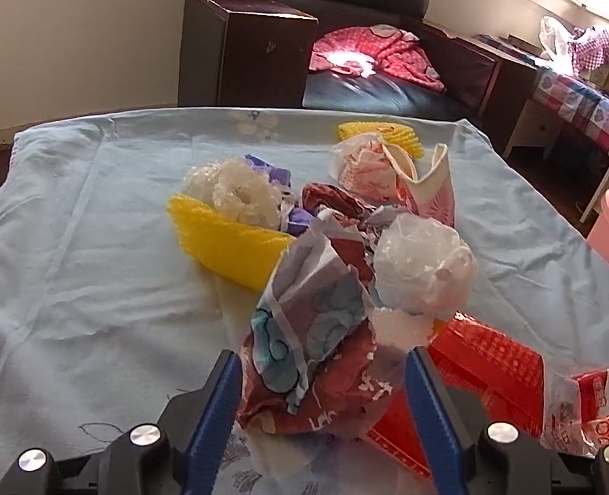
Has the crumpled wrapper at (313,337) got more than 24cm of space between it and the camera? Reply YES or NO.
NO
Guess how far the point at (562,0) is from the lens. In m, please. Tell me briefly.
From where the picture was taken, the point at (562,0) is about 1.62m away.
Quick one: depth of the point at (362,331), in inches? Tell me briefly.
Measured from the camera, the point at (362,331) is 7in away.
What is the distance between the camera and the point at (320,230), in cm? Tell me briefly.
From where the picture was taken, the point at (320,230) is about 18cm away.
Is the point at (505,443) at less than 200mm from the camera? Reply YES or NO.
YES
